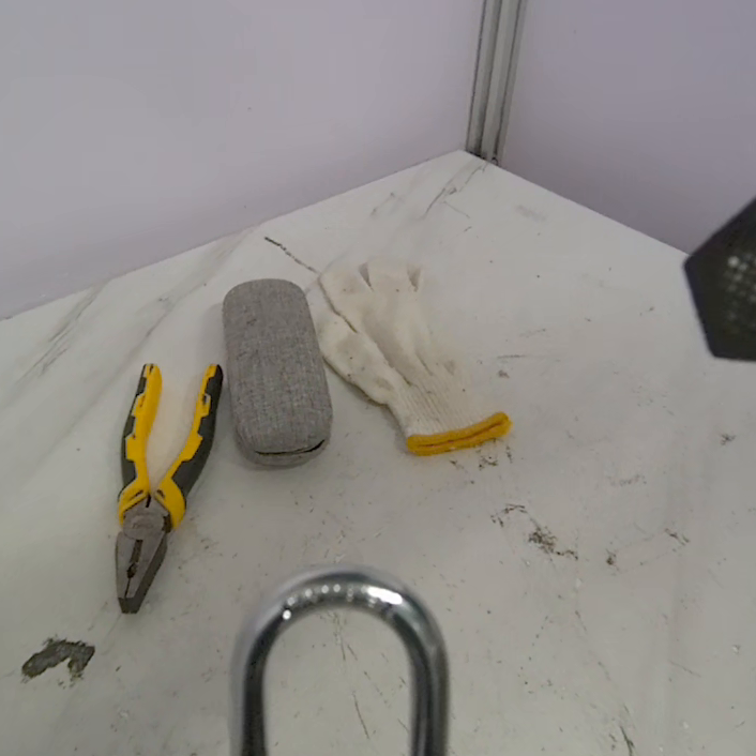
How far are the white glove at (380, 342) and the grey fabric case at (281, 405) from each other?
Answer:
My estimate is 11.4 centimeters.
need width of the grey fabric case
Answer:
5.9 centimeters wide.
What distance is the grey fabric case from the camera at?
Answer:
It's roughly 41.7 centimeters from the lens.
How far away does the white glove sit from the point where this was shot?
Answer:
Maybe 50.2 centimeters.
